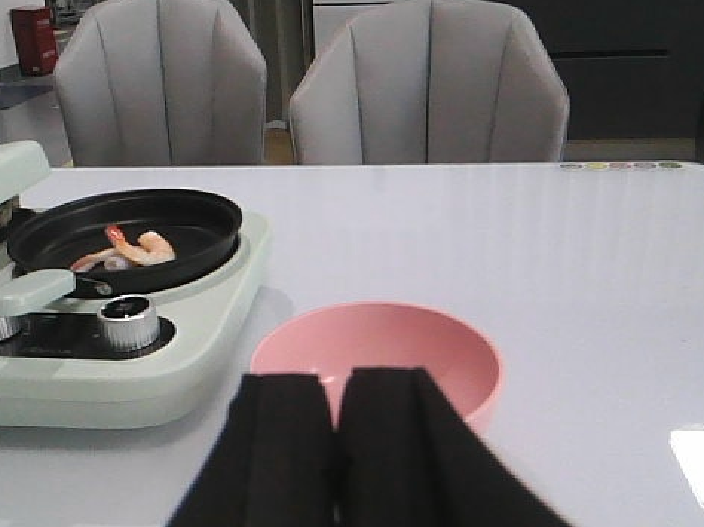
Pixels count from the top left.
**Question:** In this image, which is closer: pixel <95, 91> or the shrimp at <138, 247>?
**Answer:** shrimp at <138, 247>

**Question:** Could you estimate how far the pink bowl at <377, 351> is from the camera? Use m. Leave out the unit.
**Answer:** 0.454

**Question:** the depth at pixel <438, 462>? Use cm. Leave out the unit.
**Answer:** 8.8

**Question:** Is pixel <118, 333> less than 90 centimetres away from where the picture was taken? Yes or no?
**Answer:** yes

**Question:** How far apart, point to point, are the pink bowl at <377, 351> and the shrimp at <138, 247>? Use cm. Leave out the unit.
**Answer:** 19.3

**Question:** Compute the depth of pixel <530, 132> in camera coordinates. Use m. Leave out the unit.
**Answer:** 1.232

